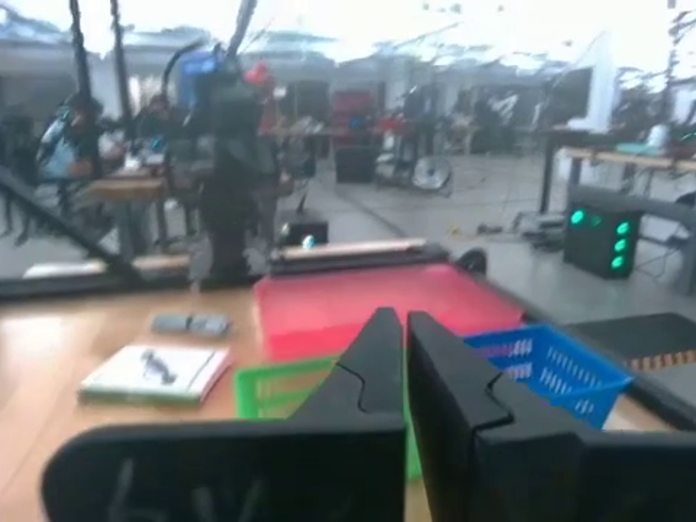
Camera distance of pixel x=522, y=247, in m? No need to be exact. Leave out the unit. 4.17
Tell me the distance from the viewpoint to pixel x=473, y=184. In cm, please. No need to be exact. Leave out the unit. 401
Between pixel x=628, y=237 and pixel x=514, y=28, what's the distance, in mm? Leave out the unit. 1925
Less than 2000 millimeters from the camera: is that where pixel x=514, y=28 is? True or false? False.
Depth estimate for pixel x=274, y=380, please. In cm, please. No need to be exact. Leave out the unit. 40
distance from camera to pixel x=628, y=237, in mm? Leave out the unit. 3447
